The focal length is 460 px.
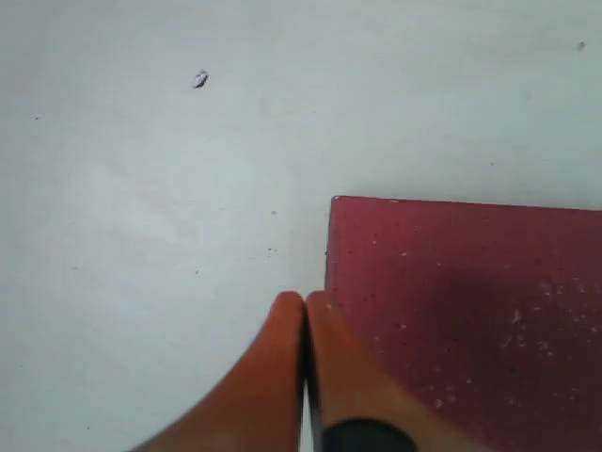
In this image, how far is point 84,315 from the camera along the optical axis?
0.841ft

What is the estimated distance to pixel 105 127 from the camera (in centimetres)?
25.8

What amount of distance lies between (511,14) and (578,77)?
0.050 m

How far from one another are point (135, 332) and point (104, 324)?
18 millimetres

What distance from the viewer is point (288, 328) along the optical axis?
95mm

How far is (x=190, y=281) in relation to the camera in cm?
25.6

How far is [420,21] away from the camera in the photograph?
257mm

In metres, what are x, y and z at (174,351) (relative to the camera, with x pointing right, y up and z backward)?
(-0.068, -0.080, -0.255)

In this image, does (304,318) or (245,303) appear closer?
(304,318)

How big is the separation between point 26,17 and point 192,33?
3.64 inches

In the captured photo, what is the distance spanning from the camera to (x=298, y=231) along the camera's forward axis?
255 mm

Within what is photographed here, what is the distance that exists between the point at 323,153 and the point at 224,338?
115 millimetres

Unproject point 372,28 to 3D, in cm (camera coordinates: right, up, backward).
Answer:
(4.0, 9.7, -25.7)

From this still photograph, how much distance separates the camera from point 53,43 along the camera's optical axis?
10.20 inches

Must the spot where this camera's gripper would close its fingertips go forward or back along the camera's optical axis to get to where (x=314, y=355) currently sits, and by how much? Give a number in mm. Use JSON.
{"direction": "back", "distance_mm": 33}

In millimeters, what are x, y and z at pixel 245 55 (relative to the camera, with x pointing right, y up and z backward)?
(-30, 83, -258)

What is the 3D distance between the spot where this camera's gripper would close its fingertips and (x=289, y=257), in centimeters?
13.6

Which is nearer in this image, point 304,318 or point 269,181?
point 304,318

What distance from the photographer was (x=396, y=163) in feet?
0.837

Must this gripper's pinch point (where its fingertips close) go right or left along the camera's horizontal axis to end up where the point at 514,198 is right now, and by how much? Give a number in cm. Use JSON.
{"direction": "right", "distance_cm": 11.5}

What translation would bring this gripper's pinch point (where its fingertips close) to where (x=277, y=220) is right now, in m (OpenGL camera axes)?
(-0.014, 0.023, -0.136)

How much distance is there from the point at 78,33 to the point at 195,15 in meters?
0.065

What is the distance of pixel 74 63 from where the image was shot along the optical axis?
259mm

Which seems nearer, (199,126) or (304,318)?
(304,318)

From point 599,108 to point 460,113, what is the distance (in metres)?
0.075
